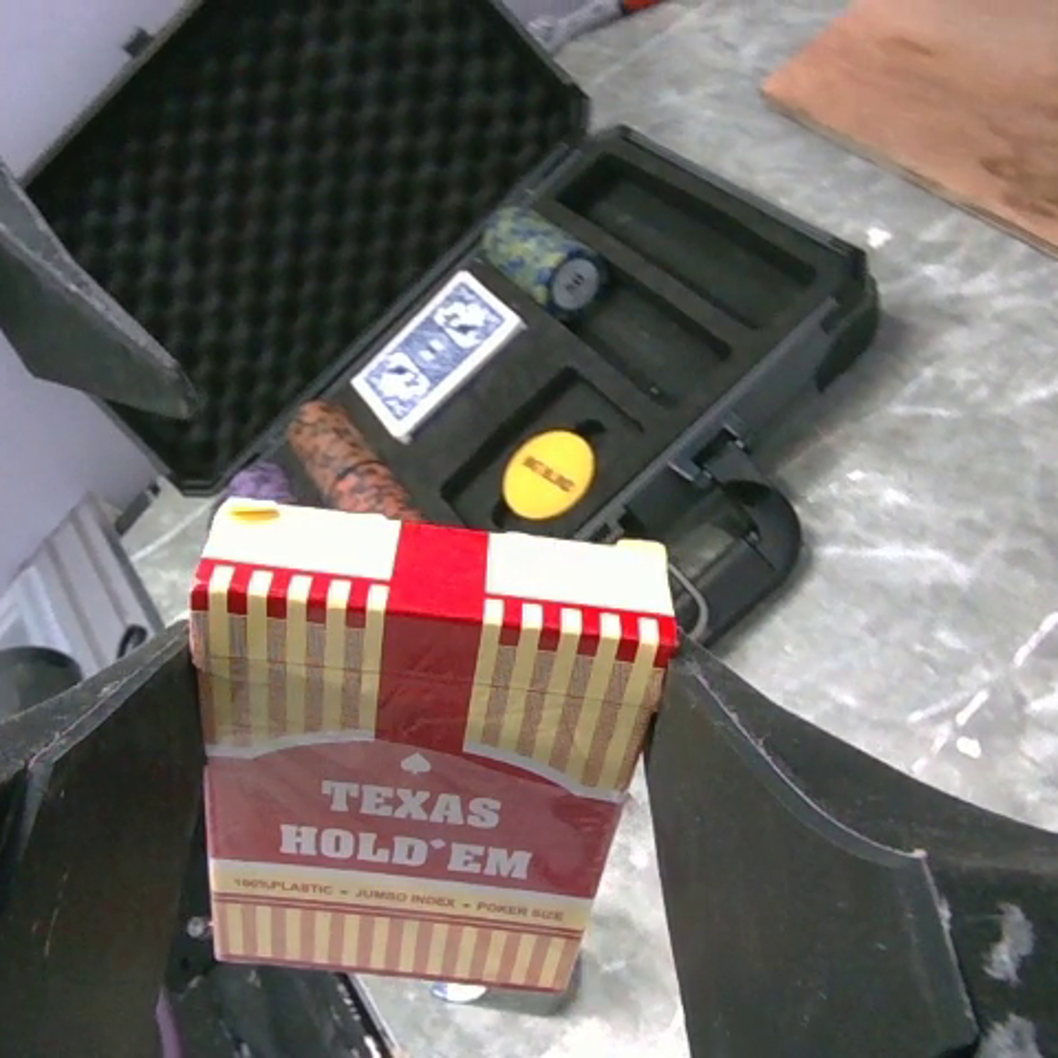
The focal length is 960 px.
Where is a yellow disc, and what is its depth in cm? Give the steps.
Position in the image: (554, 461)
Opposite edges: (513, 510), (583, 440)
Apparent size = sqrt((583 - 513)^2 + (510 - 440)^2) = 99 px
True size ≈ 4.8 cm
Depth = focal length * true size / apparent size = 960 * 4.8 / 99 = 46.5 cm
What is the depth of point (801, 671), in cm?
39.9
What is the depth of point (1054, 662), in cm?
35.0
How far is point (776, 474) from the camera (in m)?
0.446
